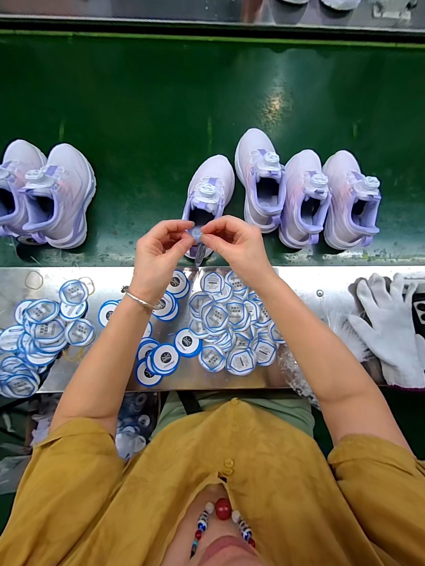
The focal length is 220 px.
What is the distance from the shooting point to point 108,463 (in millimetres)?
241

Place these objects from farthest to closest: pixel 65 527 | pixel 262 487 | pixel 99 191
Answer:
pixel 99 191 > pixel 262 487 > pixel 65 527

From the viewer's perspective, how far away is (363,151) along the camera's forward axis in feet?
1.653

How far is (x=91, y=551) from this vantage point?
6.80 inches

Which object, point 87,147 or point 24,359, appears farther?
point 87,147

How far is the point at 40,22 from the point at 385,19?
79.9 cm

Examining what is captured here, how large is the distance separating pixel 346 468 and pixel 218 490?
14.6 cm

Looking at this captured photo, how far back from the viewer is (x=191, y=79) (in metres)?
0.507

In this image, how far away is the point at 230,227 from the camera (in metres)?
0.302

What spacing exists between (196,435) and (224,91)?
68.8 cm

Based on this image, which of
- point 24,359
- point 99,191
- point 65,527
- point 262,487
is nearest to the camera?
point 65,527

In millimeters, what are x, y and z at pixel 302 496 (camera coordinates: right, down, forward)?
(89, 210, 212)

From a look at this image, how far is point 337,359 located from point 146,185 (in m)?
0.483

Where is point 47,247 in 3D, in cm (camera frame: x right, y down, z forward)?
(-33.9, -7.4, 44.3)

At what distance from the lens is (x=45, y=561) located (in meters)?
0.162

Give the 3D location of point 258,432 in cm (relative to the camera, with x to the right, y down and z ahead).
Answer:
(6.4, 21.1, 30.4)

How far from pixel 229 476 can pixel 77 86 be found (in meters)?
0.797

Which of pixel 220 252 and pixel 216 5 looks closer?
pixel 220 252

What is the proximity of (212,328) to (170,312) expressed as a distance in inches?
3.41

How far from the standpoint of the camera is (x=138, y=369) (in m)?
0.395

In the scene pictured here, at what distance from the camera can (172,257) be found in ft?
0.984

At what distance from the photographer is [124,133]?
48.1 centimetres

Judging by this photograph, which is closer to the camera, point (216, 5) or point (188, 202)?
point (188, 202)
